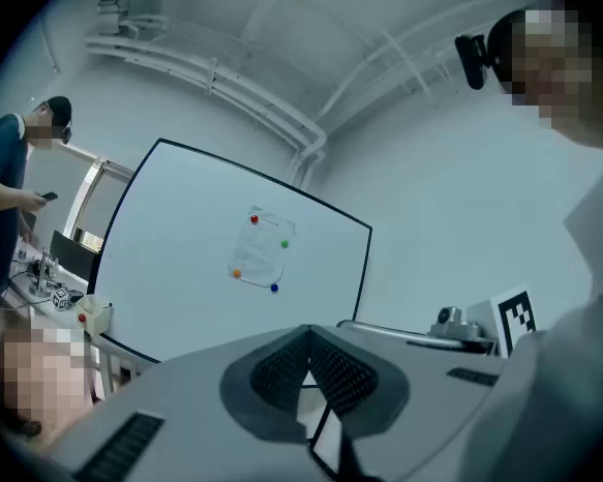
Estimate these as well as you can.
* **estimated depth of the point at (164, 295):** 44.3 cm.
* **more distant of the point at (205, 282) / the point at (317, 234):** The point at (317, 234).
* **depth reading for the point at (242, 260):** 57.5 cm.
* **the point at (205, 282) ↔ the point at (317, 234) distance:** 50.5 cm.
